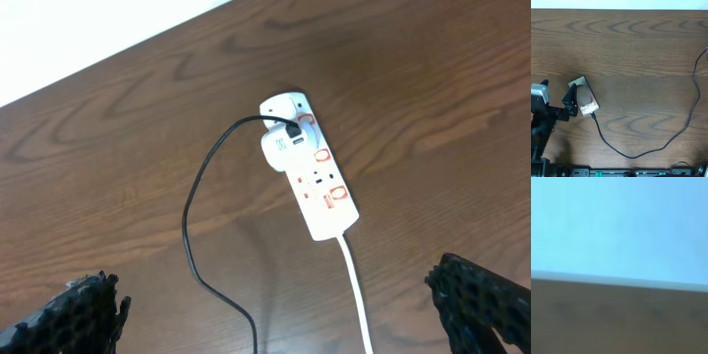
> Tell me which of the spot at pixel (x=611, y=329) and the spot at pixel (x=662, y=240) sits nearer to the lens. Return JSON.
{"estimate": "spot at pixel (x=611, y=329)"}
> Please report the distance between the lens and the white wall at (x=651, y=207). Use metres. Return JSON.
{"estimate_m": 0.590}
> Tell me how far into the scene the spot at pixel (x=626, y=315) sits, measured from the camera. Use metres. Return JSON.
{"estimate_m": 0.578}
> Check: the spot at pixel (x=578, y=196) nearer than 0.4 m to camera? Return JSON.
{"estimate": false}
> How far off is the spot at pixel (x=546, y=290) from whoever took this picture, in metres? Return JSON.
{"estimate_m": 0.617}
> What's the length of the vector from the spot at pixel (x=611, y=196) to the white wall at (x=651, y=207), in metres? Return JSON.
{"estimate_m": 0.085}
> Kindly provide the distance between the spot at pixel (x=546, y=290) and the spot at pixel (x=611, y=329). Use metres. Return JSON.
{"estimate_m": 0.174}
